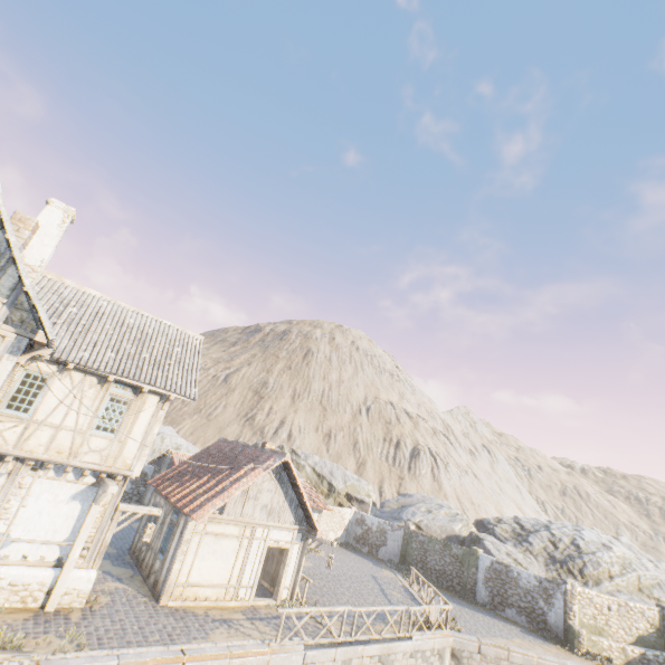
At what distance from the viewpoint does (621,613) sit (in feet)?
69.3

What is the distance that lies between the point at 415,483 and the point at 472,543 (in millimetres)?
28501

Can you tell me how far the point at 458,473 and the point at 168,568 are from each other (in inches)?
2387

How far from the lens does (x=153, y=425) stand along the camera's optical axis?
13445mm

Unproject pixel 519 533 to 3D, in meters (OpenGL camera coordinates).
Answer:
(17.04, -18.38, -32.39)

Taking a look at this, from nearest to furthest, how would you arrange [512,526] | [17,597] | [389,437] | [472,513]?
1. [17,597]
2. [512,526]
3. [472,513]
4. [389,437]

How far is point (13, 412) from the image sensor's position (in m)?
11.2

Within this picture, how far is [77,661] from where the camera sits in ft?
29.9

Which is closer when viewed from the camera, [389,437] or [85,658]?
[85,658]

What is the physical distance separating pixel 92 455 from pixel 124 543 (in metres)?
9.70

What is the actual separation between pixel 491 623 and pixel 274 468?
16.7 metres

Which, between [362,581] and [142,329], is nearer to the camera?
[142,329]

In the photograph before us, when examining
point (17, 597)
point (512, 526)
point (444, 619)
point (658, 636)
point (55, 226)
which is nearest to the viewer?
point (17, 597)

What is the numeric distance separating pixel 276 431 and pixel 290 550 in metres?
45.3

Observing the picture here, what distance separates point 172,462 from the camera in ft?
80.6

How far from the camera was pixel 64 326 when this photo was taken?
41.5 feet

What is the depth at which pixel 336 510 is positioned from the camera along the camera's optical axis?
33333 millimetres

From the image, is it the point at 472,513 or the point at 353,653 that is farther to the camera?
the point at 472,513

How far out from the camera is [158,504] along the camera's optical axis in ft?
56.6

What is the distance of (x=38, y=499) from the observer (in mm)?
11744

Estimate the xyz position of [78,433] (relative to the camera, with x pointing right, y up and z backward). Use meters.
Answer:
(-8.34, -3.34, -12.10)

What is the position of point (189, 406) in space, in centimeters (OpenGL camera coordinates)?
(-2580, -1352, -6589)

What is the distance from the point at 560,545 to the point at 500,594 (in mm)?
10238
